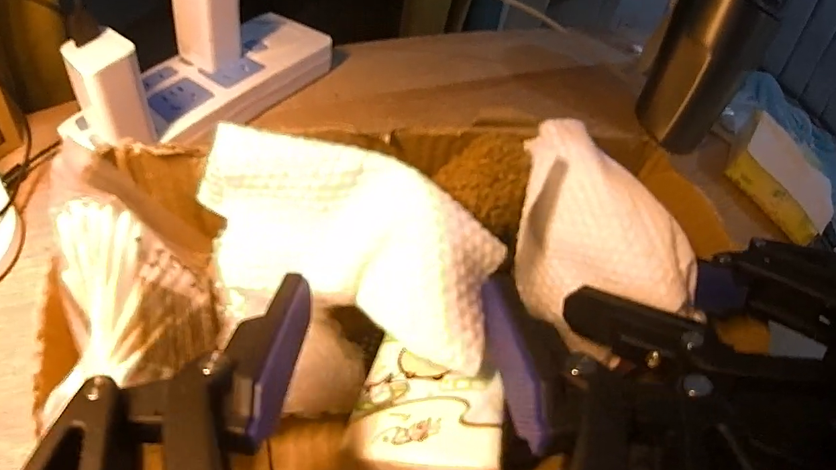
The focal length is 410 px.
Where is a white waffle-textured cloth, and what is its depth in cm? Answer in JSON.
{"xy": [374, 237], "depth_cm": 12.4}
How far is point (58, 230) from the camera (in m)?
0.09
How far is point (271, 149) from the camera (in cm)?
12.7
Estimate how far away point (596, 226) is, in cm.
12.0
